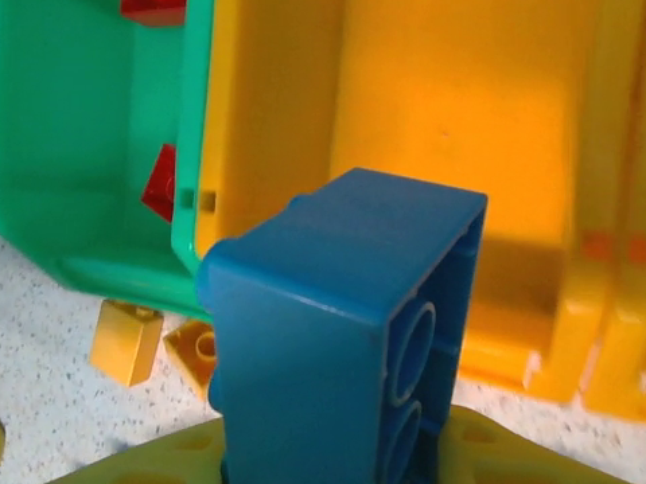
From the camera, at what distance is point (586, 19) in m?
0.189

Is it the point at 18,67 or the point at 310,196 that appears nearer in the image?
the point at 310,196

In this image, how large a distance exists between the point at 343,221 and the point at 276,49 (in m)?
0.137

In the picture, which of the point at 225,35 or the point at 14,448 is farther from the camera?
the point at 14,448

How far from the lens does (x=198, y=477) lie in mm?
68

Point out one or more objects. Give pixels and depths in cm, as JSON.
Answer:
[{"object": "blue studded plastic brick", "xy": [342, 348], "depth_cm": 5.3}]

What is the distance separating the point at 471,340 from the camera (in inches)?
6.85

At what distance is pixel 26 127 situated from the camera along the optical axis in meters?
0.238

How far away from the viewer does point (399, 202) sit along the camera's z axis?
0.070 m

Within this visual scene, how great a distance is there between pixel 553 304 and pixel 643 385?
5.2 centimetres

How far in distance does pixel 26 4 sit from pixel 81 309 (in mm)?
166

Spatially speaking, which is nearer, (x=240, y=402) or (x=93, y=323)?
(x=240, y=402)

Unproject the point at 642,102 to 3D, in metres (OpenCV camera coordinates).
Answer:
(0.073, -0.032, 0.119)

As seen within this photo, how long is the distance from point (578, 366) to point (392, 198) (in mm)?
106

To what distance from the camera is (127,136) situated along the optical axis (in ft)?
0.933

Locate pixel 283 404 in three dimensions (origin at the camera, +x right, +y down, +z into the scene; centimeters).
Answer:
(-0.5, 1.9, 6.0)

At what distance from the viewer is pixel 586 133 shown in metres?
0.124

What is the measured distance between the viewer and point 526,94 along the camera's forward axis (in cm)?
19.9
